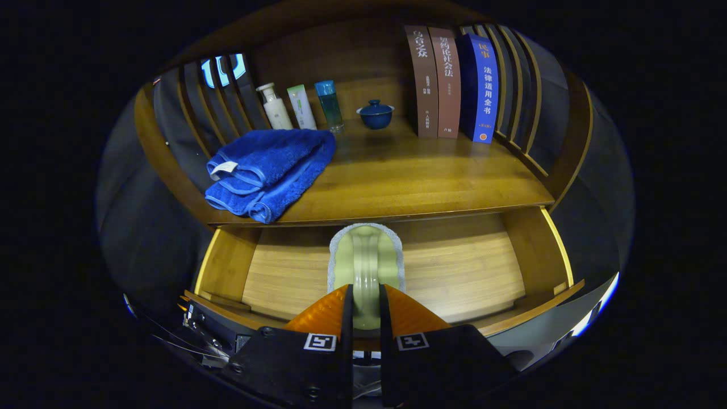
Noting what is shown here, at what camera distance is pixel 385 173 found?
0.801ft

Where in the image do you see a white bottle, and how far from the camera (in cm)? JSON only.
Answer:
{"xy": [275, 107], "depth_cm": 29.3}

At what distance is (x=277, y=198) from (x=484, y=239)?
0.327 metres

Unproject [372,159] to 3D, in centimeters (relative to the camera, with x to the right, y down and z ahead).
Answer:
(0.7, -9.2, 27.3)

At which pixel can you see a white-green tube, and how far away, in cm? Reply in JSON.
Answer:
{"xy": [301, 107], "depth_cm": 30.5}

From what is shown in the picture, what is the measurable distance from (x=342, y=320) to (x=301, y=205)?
174 mm

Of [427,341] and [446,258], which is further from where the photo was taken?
[446,258]

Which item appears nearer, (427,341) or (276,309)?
(427,341)

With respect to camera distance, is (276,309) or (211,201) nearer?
(211,201)

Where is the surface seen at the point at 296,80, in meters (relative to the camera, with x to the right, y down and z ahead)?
(-0.178, -0.375, 0.322)

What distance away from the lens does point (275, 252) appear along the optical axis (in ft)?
1.041

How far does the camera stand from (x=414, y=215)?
18.9cm

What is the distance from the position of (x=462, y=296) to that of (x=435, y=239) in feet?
0.391

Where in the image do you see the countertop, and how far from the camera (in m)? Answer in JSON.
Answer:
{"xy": [414, 176], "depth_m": 0.231}

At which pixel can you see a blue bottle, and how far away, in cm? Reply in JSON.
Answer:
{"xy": [329, 105], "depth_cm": 31.0}

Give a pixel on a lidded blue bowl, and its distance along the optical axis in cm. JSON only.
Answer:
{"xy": [375, 115], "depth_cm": 30.1}

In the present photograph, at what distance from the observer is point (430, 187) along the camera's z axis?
0.700 feet

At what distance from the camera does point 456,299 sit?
0.735 feet

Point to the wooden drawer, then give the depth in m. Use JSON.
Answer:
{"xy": [466, 267], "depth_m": 0.253}

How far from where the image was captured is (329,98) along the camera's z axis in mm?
295

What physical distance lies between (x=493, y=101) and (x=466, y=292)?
1.157ft

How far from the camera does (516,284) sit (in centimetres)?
20.9

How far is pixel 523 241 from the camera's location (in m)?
0.217
